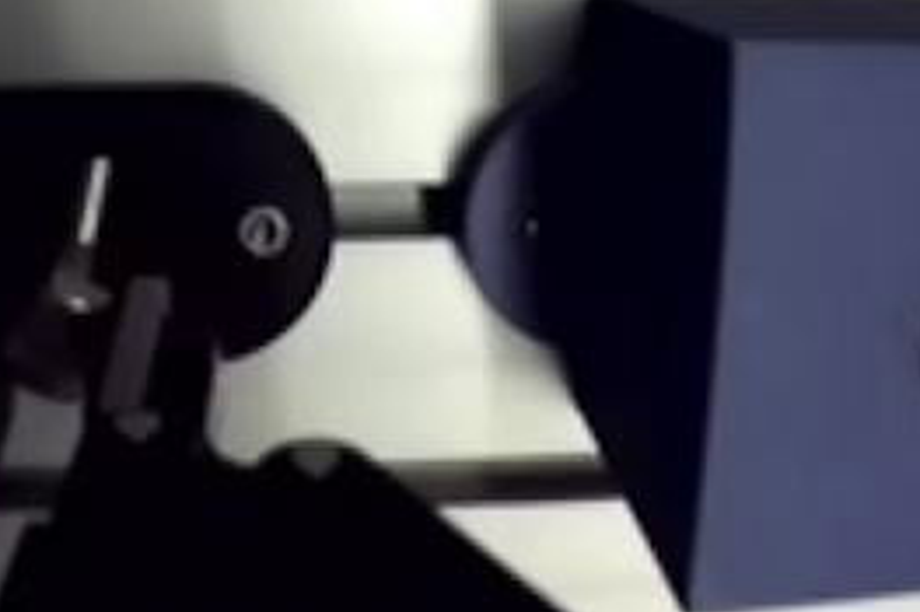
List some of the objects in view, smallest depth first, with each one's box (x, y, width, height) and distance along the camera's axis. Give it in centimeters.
- metal bolt: [49, 157, 63, 158], 17.9 cm
- metal bolt: [238, 203, 52, 56], 21.2 cm

